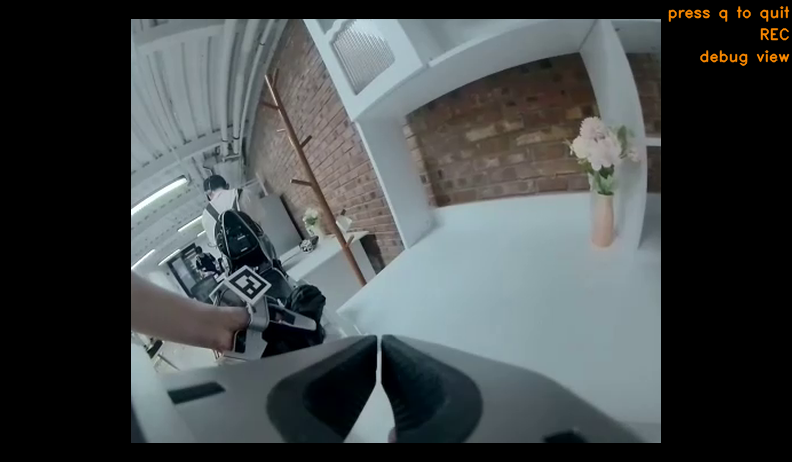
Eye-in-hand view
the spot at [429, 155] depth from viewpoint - 769 mm
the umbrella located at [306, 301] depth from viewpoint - 322 mm
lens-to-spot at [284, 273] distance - 1061 mm
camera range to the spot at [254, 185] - 2308 mm
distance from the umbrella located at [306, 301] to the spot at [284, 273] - 964 mm
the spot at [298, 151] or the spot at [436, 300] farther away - the spot at [298, 151]
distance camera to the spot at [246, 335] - 174 mm
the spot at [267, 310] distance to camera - 210 mm
